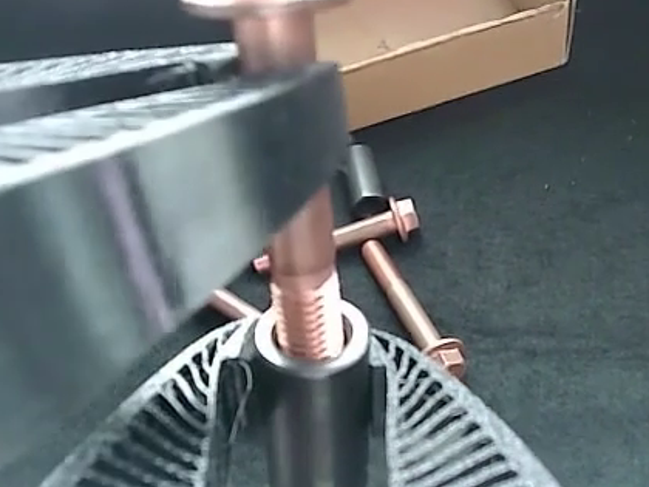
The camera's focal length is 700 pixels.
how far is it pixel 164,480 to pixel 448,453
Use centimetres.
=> 3.8 centimetres
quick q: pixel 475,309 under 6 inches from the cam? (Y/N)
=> N
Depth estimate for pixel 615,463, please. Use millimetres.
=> 242 millimetres
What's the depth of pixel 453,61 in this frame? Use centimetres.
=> 34.0 centimetres
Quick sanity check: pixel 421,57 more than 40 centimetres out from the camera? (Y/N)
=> N
